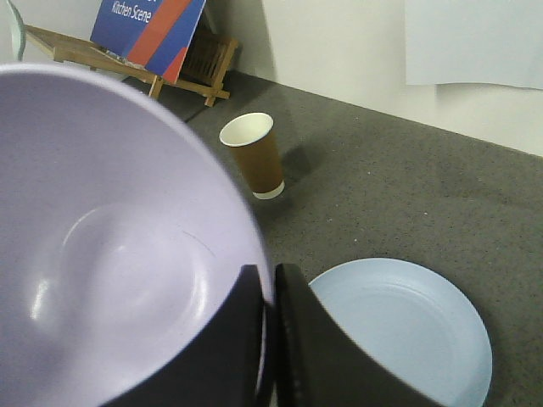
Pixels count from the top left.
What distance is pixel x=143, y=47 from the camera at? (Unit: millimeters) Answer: 917
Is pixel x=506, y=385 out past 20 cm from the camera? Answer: yes
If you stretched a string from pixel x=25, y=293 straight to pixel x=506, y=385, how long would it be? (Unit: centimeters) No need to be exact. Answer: 44
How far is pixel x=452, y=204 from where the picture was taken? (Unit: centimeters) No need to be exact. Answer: 62
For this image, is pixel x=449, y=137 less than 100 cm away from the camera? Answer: yes
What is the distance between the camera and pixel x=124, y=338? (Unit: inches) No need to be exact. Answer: 6
